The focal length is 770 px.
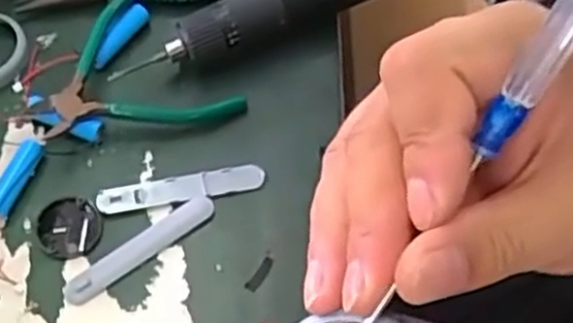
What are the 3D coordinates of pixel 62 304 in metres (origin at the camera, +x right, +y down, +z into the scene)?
(-0.121, 0.077, 0.404)

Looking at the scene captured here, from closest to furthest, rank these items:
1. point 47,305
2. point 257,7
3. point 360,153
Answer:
point 360,153 < point 47,305 < point 257,7

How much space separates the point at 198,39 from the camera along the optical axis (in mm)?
467

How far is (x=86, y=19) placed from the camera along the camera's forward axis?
0.503 m

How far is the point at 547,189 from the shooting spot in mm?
231

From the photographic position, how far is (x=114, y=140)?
0.466 m

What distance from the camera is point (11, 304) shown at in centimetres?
40.1

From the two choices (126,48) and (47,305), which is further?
(126,48)

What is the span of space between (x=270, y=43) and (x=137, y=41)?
89 mm

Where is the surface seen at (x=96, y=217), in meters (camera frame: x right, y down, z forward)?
(-0.108, 0.032, 0.429)

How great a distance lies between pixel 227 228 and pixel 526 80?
0.786 ft

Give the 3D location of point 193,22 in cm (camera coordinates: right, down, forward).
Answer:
(-5.7, -8.4, 47.0)

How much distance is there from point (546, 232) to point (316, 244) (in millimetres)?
65

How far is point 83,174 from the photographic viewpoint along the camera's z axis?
0.449 m

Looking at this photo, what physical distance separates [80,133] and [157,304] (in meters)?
0.116

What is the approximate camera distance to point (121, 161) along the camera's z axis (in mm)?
454

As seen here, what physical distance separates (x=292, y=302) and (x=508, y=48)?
0.747 feet

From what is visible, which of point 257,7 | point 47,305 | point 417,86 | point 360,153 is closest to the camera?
point 417,86

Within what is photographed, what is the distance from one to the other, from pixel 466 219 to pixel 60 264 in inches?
10.43

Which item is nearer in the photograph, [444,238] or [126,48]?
[444,238]

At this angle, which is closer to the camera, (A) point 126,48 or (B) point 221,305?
(B) point 221,305

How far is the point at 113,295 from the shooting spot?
16.03 inches

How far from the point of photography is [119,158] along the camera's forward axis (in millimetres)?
455
